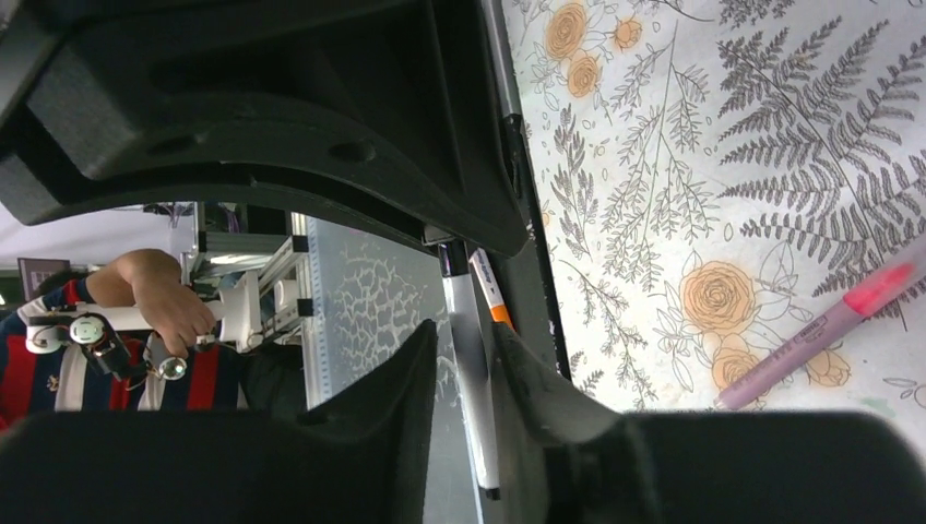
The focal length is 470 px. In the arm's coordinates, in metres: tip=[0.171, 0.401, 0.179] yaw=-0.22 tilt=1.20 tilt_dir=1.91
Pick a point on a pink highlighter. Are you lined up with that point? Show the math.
Pink highlighter: at (901, 272)
Going straight down, the gripper lands at: (464, 325)
Offset right in the picture ≈ 0.072 m
Offset up in the picture ≈ 0.017 m
Picture right, in the arm's axes = (cos(yaw), sin(yaw)) = (cos(-0.22), sin(-0.22)) = (0.976, -0.218)
Picture up, in the arm's axes = (-sin(yaw), cos(yaw)) = (0.218, 0.976)
Move = offset right × picture right + offset up × picture up = 0.072 × (0.976, -0.218) + 0.017 × (0.218, 0.976) = (0.074, 0.001) m
New position = tip + move = (0.171, 0.401) + (0.074, 0.001) = (0.245, 0.402) m
Length of the move = √(0.074² + 0.001²) = 0.074 m
Lined up (within 0.02 m)? 0.074 ≥ 0.02, so no
